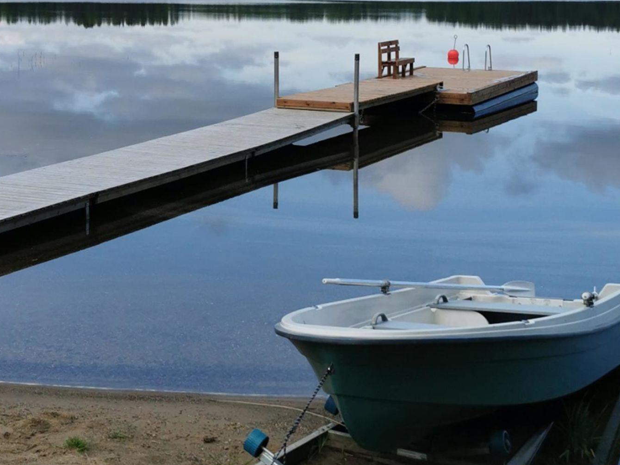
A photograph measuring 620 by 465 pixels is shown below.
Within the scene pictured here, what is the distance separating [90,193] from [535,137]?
39.9 feet

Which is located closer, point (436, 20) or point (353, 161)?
point (353, 161)

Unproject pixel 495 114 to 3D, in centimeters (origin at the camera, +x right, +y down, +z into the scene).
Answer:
(445, -284, 2407)

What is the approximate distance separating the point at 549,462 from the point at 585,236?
7055 mm

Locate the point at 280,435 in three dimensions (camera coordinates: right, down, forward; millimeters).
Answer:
(-176, 1219, 5881)

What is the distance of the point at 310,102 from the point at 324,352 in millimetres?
13910

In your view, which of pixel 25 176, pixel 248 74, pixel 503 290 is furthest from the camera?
pixel 248 74

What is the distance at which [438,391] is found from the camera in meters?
4.98

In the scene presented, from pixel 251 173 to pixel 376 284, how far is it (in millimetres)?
9852

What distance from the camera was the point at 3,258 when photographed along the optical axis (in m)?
10.2

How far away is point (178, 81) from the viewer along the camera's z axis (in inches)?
1177

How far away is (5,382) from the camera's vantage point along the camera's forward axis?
6.89 m

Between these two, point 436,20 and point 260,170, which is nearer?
point 260,170

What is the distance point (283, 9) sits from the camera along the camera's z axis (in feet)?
256

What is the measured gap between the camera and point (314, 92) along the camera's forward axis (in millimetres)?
20294

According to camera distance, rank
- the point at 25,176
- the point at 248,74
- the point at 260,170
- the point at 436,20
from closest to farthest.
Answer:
the point at 25,176 → the point at 260,170 → the point at 248,74 → the point at 436,20

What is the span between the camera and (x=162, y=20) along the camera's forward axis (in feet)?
186

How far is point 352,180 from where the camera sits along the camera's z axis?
1585cm

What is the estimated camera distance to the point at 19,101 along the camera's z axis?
24503mm

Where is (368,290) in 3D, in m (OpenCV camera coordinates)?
(0.60, 0.59, 10.14)

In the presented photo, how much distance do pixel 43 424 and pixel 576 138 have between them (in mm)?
16929

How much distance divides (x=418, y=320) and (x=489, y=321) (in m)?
0.58

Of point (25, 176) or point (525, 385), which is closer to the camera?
point (525, 385)
